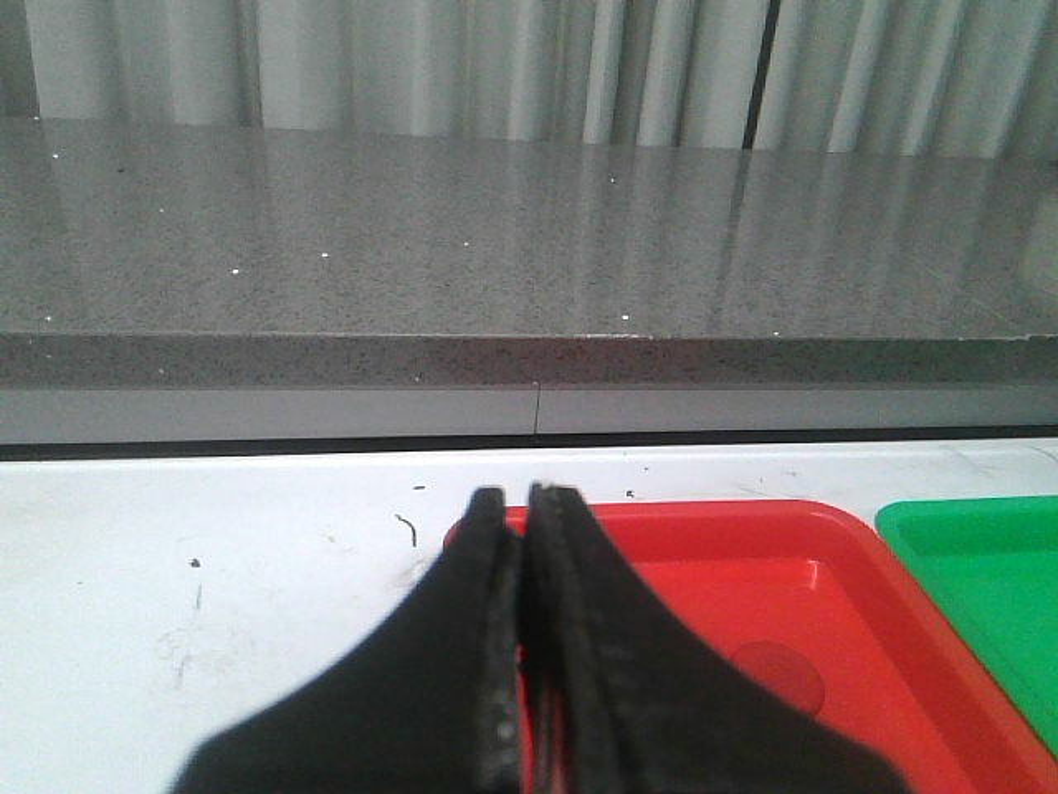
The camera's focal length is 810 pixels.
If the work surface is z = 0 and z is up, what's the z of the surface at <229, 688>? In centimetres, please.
0.0 cm
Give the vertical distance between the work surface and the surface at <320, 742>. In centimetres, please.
27.9 cm
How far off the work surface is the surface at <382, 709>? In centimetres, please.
27.8 cm
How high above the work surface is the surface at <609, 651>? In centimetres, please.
27.5 cm
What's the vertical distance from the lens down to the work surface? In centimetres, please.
33.3 cm
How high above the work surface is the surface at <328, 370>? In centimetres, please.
6.9 cm
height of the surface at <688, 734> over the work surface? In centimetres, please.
27.9 cm
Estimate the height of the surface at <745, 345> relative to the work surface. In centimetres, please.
9.0 cm
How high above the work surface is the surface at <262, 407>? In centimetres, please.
3.6 cm
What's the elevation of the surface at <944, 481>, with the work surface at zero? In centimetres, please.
0.0 cm
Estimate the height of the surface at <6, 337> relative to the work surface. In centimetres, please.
9.4 cm
